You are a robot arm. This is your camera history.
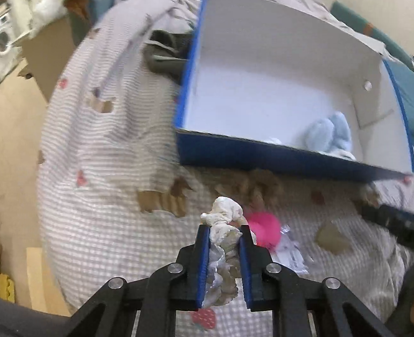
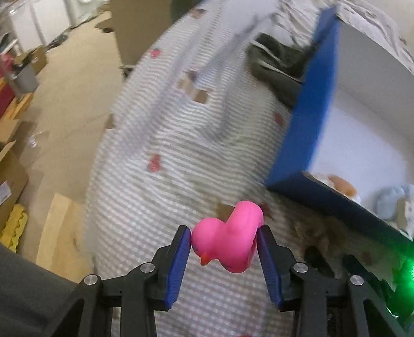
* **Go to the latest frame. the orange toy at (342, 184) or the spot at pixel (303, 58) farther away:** spot at pixel (303, 58)
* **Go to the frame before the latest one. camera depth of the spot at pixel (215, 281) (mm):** 96
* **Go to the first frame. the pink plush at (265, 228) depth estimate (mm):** 185
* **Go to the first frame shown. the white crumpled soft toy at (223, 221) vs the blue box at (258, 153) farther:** blue box
